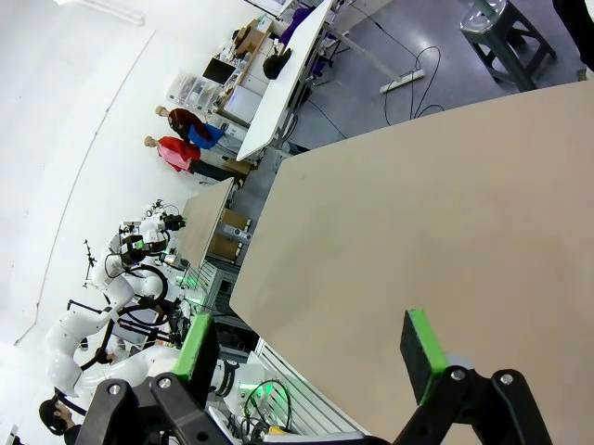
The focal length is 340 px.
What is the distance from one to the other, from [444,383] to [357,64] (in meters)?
3.558

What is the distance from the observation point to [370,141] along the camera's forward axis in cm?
79.3

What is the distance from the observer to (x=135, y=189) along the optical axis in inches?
190.17

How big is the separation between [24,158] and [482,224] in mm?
5781

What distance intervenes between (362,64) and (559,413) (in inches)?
132.51

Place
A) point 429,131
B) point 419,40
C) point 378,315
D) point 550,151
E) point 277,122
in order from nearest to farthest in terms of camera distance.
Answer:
point 550,151
point 378,315
point 429,131
point 277,122
point 419,40

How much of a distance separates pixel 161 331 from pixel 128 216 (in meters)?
3.042

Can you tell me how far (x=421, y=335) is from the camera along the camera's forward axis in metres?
0.125

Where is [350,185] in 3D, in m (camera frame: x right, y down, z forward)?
(0.125, -0.102, 0.801)

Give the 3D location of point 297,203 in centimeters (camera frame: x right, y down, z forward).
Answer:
(-0.3, -7.5, 102.0)

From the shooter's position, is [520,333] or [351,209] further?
[351,209]

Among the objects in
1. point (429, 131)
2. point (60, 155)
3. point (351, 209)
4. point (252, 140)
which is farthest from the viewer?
point (60, 155)

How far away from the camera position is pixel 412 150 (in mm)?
646

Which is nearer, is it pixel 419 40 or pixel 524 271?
pixel 524 271

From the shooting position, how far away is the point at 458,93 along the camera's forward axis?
5.805ft

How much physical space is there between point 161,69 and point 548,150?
18.012 feet

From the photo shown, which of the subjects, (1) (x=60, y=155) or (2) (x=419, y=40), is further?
(1) (x=60, y=155)

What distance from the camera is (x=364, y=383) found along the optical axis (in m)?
0.525

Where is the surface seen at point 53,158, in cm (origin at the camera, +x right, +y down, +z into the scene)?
(-376.3, -107.7, 414.7)

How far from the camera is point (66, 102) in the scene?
4081 mm

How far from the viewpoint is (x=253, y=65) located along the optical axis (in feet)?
12.829

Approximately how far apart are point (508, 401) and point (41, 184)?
5.766m

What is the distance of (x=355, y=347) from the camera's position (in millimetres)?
579
